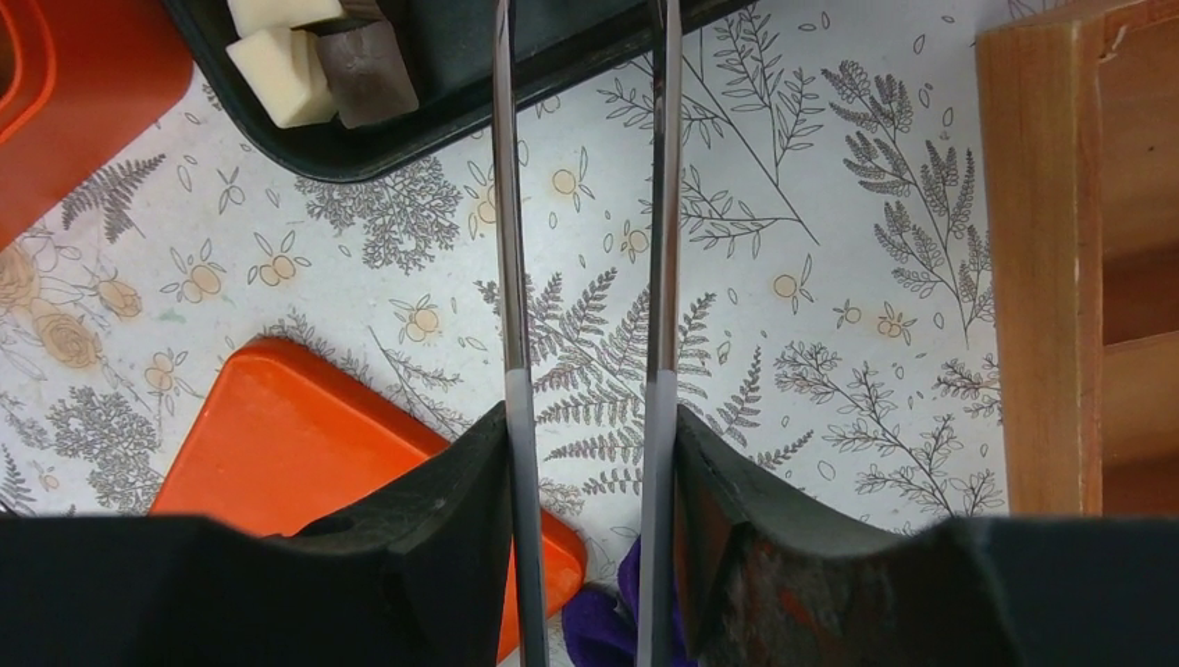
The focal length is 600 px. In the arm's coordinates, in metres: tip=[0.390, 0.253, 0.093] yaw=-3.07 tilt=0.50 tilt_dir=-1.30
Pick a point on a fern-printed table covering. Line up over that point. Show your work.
Fern-printed table covering: at (202, 250)
Spot straight below the gripper: (619, 302)
Error right in the image ≈ -0.169 m
Error up in the image ≈ 0.018 m
Image right, in the arm's axes = (cos(yaw), sin(yaw)) = (cos(-3.07), sin(-3.07)) = (-0.997, -0.072)
Image up, in the arm's axes = (-sin(yaw), cos(yaw)) = (0.072, -0.997)
Move = error right · image right + error up · image up = -0.169 · (-0.997, -0.072) + 0.018 · (0.072, -0.997) = (0.170, -0.006) m
Goal = tip + move = (0.390, 0.253) + (0.170, -0.006) = (0.560, 0.247) m
Distance to move = √(0.170² + (-0.006)²) = 0.170 m
Lined up to begin with (within 0.02 m)? 0.170 ≥ 0.02, so no
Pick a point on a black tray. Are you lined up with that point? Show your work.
Black tray: at (579, 35)
Spot straight below the gripper: (619, 302)
Error right in the image ≈ -0.013 m
Error up in the image ≈ 0.091 m
Image right, in the arm's axes = (cos(yaw), sin(yaw)) = (cos(-3.07), sin(-3.07)) = (-0.997, -0.072)
Image up, in the arm's axes = (-sin(yaw), cos(yaw)) = (0.072, -0.997)
Move = error right · image right + error up · image up = -0.013 · (-0.997, -0.072) + 0.091 · (0.072, -0.997) = (0.020, -0.090) m
Goal = tip + move = (0.390, 0.253) + (0.020, -0.090) = (0.410, 0.163) m
Distance to move = √(0.020² + (-0.090)²) = 0.092 m
Lined up (within 0.02 m)? 0.092 ≥ 0.02, so no
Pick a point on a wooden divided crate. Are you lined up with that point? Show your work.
Wooden divided crate: at (1078, 66)
Spot straight below the gripper: (619, 302)
Error right in the image ≈ 0.112 m
Error up in the image ≈ 0.079 m
Image right, in the arm's axes = (cos(yaw), sin(yaw)) = (cos(-3.07), sin(-3.07)) = (-0.997, -0.072)
Image up, in the arm's axes = (-sin(yaw), cos(yaw)) = (0.072, -0.997)
Move = error right · image right + error up · image up = 0.112 · (-0.997, -0.072) + 0.079 · (0.072, -0.997) = (-0.106, -0.087) m
Goal = tip + move = (0.390, 0.253) + (-0.106, -0.087) = (0.284, 0.166) m
Distance to move = √((-0.106)² + (-0.087)²) = 0.137 m
Lined up (within 0.02 m)? 0.137 ≥ 0.02, so no
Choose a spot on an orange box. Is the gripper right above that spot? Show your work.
Orange box: at (100, 61)
Spot straight below the gripper: (619, 302)
Error right in the image ≈ -0.151 m
Error up in the image ≈ 0.085 m
Image right, in the arm's axes = (cos(yaw), sin(yaw)) = (cos(-3.07), sin(-3.07)) = (-0.997, -0.072)
Image up, in the arm's axes = (-sin(yaw), cos(yaw)) = (0.072, -0.997)
Move = error right · image right + error up · image up = -0.151 · (-0.997, -0.072) + 0.085 · (0.072, -0.997) = (0.157, -0.074) m
Goal = tip + move = (0.390, 0.253) + (0.157, -0.074) = (0.547, 0.179) m
Distance to move = √(0.157² + (-0.074)²) = 0.174 m
Lined up (within 0.02 m)? 0.174 ≥ 0.02, so no
